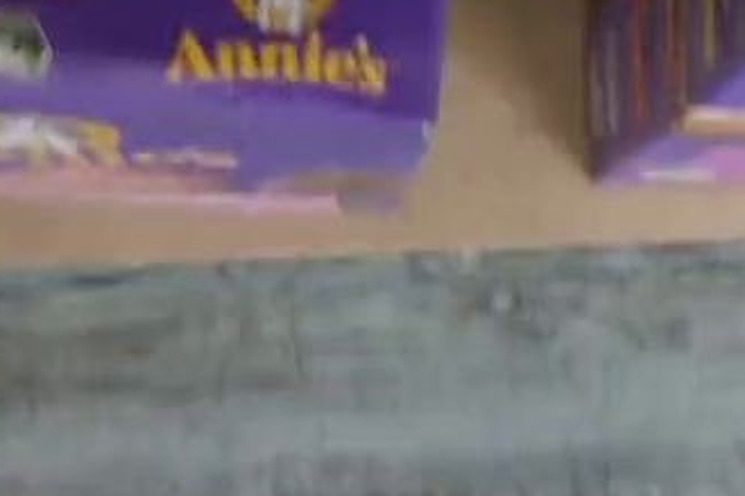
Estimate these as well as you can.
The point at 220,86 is 27.3 cm above the floor.
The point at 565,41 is 7.4 cm above the floor.
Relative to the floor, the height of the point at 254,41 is 27.4 cm.
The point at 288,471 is 0.0 cm above the floor.
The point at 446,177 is 7.1 cm above the floor.
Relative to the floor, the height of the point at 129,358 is 0.0 cm.
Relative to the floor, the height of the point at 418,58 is 27.2 cm.
